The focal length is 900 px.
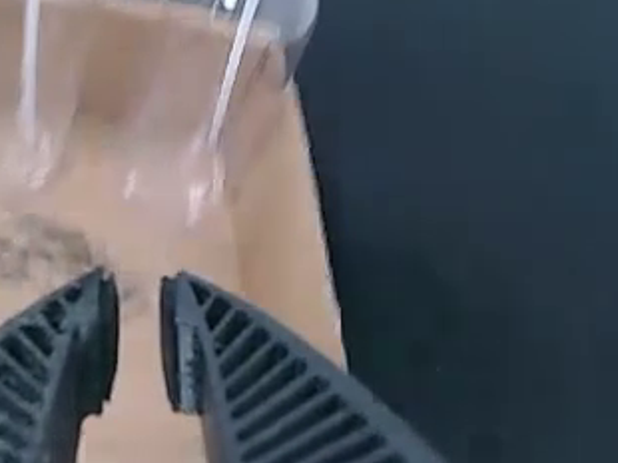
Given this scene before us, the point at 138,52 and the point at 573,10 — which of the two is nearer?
the point at 138,52

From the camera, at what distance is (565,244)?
324mm

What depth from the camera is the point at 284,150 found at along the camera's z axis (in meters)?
0.25

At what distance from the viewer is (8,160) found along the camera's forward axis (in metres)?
0.25

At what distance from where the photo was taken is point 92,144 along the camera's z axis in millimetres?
266

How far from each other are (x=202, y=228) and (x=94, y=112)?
0.05 m

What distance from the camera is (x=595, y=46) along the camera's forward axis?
1.254 feet

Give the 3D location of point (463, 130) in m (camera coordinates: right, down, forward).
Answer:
(0.055, -0.036, 0.332)

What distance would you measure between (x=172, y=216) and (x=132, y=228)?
0.01 m

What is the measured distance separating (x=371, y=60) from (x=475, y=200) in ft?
0.20

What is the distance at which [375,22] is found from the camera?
0.34 meters

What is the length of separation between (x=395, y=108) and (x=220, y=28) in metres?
0.11

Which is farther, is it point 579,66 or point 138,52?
point 579,66

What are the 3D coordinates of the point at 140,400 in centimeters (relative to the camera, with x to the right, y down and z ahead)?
(-4.4, 4.3, 23.6)

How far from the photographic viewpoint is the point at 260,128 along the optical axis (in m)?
0.26

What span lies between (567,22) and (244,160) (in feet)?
0.61

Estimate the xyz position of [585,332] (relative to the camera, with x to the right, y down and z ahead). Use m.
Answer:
(0.088, 0.031, 0.309)

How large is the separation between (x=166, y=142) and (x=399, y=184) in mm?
84

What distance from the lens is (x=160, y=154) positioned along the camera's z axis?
0.27 m

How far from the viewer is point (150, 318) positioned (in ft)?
0.81

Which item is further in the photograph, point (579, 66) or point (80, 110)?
point (579, 66)
